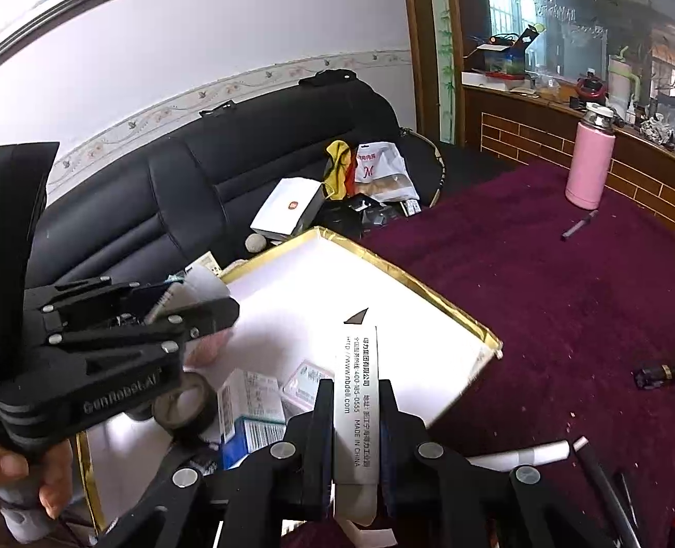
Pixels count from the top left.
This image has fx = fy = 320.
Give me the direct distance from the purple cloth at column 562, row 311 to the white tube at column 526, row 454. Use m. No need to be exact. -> approx 0.17 meters
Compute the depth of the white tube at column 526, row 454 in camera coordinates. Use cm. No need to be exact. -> Roughly 16 centimeters.
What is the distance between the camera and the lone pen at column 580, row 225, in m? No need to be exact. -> The camera is 0.37 meters from the lone pen at column 580, row 225.
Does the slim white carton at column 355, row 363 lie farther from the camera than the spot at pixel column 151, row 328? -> No
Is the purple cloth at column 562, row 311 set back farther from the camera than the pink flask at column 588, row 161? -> No
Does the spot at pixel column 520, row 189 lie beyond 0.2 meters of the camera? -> Yes
